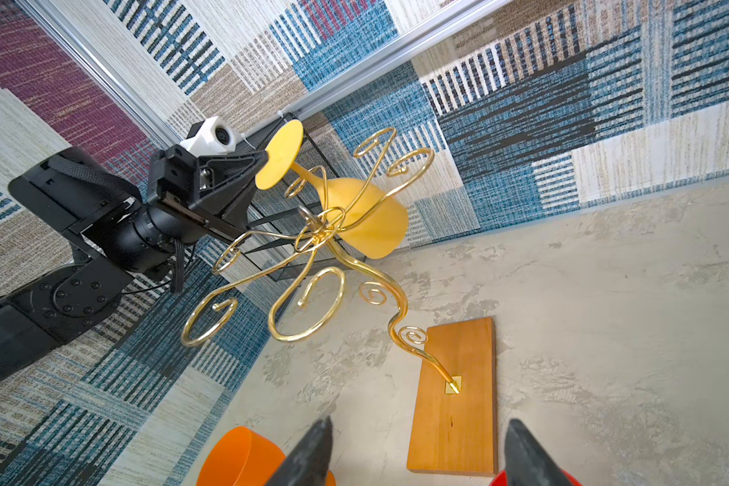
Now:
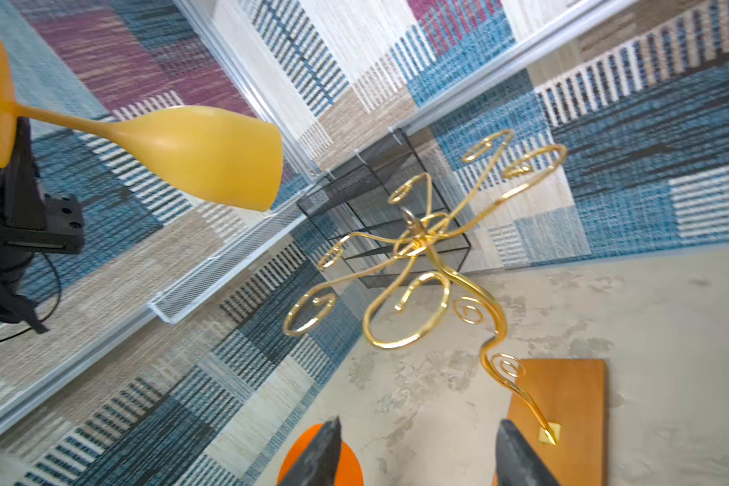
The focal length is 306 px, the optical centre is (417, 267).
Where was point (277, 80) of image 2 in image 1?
[128, 48]
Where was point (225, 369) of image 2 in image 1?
[105, 397]
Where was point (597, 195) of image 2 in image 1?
[480, 176]
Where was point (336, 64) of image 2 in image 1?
[205, 36]
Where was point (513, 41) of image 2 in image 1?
[396, 32]
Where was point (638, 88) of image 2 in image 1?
[502, 85]
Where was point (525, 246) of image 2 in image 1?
[426, 225]
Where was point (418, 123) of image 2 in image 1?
[310, 107]
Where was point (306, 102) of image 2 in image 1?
[172, 77]
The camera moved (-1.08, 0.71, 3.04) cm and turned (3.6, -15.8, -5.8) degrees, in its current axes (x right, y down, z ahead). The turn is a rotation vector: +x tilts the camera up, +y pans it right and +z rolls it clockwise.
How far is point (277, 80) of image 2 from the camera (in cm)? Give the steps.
Match in image 1: (128, 48)
Lens distortion: small, but non-square pixels can throw off triangulation
Depth: about 74.9 cm
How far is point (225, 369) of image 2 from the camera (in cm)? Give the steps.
Match in image 1: (105, 397)
Lens distortion: small, but non-square pixels can throw off triangulation
Depth: about 71.6 cm
